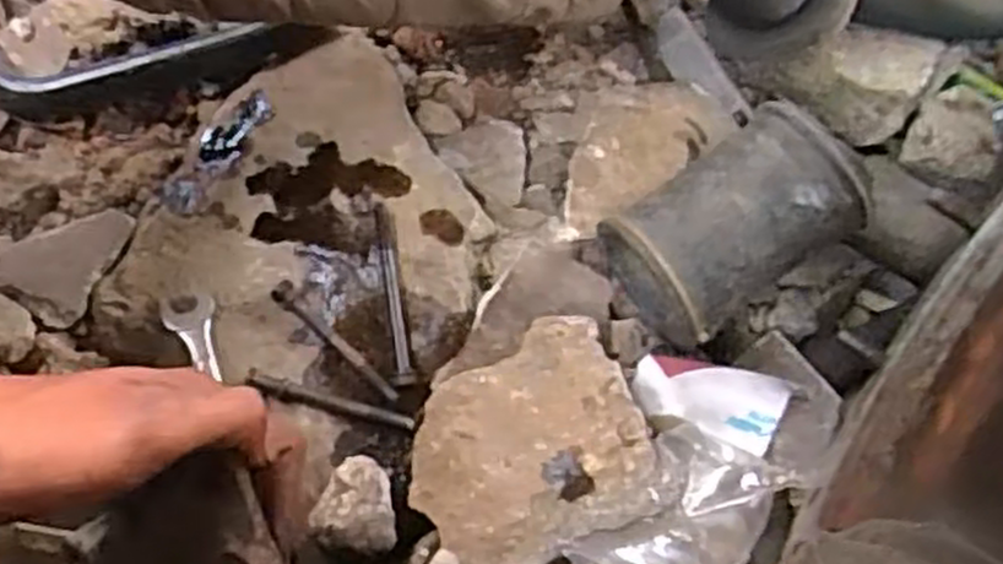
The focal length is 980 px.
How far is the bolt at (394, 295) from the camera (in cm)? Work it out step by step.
Endpoints: (379, 203), (406, 386)
Physical span ≈ 9.9 cm
Span in the image = √((406 − 379)² + (386 − 203)²) = 185 px
Depth = focal length × physical span / span in the image = 980 × 9.9 / 185 = 52.4 cm
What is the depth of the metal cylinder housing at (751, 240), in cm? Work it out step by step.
Endpoints: (631, 301), (847, 145)
Physical span ≈ 13.9 cm
Span in the image = √((847 − 631)² + (301 − 145)²) = 266 px
Depth = focal length × physical span / span in the image = 980 × 13.9 / 266 = 51.2 cm
